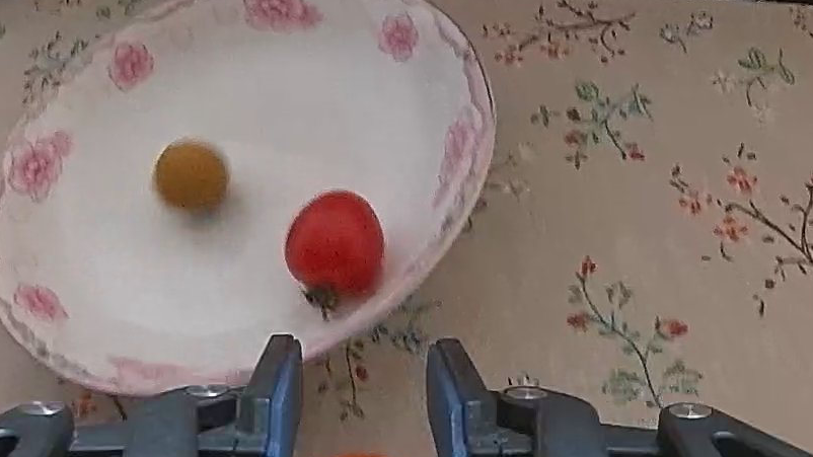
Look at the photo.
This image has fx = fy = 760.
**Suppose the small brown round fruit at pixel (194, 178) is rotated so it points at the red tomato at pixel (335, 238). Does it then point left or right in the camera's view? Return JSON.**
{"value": "right"}

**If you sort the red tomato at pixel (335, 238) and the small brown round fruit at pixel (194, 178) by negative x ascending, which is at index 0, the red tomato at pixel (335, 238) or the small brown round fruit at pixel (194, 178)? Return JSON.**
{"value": "the red tomato"}

